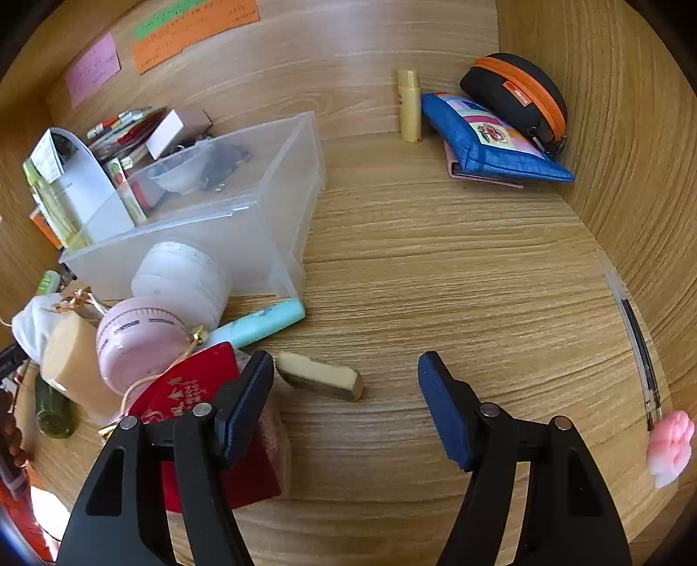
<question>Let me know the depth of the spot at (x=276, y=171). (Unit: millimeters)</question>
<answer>approximately 133 mm</answer>
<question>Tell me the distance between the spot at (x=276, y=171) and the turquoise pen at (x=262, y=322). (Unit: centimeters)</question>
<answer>approximately 8.4 cm</answer>
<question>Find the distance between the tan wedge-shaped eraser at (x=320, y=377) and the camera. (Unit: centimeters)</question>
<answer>approximately 11.8 cm</answer>
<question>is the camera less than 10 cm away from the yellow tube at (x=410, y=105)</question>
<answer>no</answer>
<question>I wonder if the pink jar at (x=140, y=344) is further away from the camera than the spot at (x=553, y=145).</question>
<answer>no</answer>
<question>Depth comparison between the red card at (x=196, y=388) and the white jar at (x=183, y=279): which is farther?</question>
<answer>the white jar</answer>
